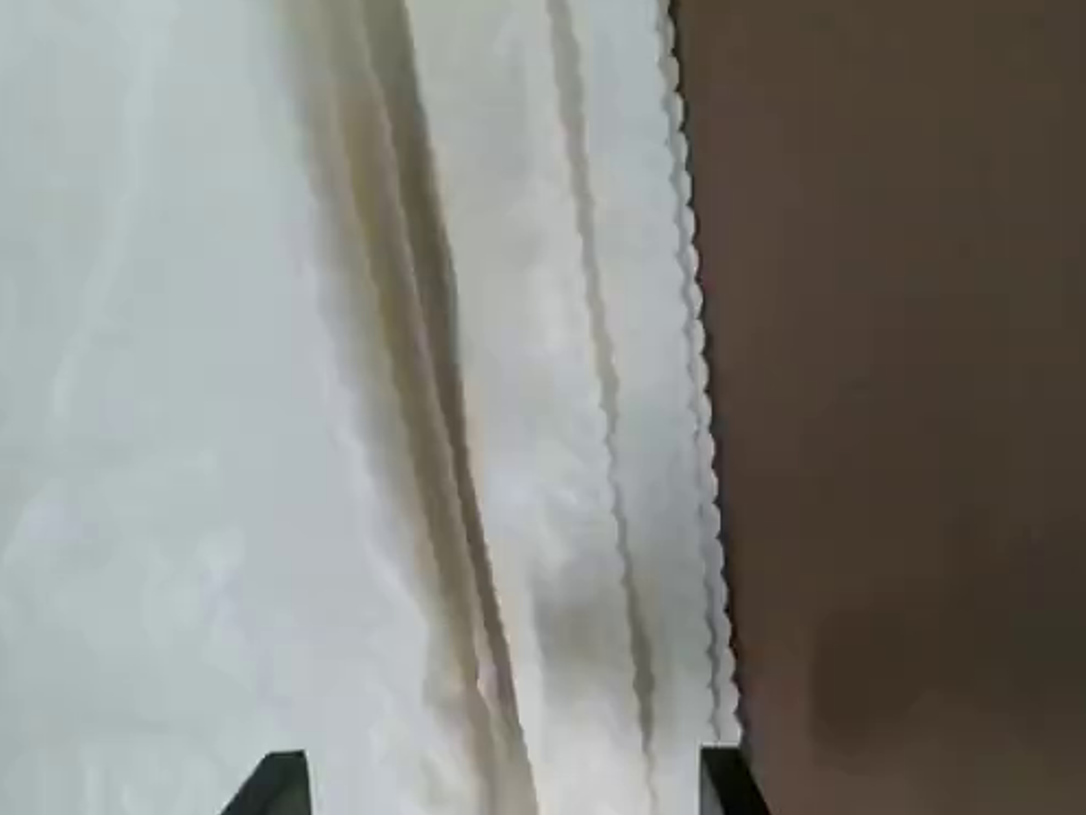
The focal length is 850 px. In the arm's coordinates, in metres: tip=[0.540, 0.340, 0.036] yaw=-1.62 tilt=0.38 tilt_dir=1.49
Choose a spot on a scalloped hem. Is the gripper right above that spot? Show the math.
Scalloped hem: pixel (697, 382)
Spot straight below the gripper: (569, 710)
Error right in the picture ≈ 0.028 m
Error up in the picture ≈ 0.071 m
Picture right, in the arm's axes = (cos(yaw), sin(yaw)) = (cos(-1.62), sin(-1.62)) = (-0.049, -0.999)
Picture up, in the arm's axes = (-sin(yaw), cos(yaw)) = (0.999, -0.049)
Move = error right × picture right + error up × picture up = 0.028 × (-0.049, -0.999) + 0.071 × (0.999, -0.049) = (0.070, -0.031) m
New position = tip + move = (0.540, 0.340) + (0.070, -0.031) = (0.610, 0.309) m
Distance to move = √(0.070² + (-0.031)²) = 0.077 m
Lined up (within 0.02 m)? 0.077 ≥ 0.02, so no
